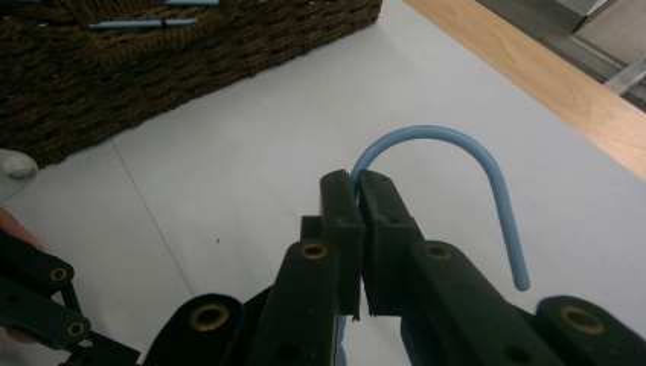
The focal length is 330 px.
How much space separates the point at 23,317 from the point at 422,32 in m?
0.338

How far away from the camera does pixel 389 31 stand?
310 mm

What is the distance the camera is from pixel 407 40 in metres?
0.305

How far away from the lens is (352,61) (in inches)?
11.37

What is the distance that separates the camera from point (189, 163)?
9.13 inches

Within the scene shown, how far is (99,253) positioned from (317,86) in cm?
19.4

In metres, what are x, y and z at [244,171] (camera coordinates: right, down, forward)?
(-0.054, -0.007, 0.232)

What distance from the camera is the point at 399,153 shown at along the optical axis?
245 mm

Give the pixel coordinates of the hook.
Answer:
(466, 142)

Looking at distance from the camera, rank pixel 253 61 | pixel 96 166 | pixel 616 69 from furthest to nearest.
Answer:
pixel 616 69, pixel 253 61, pixel 96 166

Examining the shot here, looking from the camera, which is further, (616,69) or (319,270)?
(616,69)

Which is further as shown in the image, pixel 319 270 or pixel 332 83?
pixel 332 83

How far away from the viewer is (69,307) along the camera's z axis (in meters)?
0.138

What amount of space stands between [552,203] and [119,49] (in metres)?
0.298

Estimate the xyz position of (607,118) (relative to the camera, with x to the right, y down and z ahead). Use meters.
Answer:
(0.259, -0.058, 0.299)

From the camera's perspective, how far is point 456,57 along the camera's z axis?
0.979 ft

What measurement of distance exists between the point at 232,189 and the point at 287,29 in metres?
0.134

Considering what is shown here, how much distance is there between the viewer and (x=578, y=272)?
209 mm
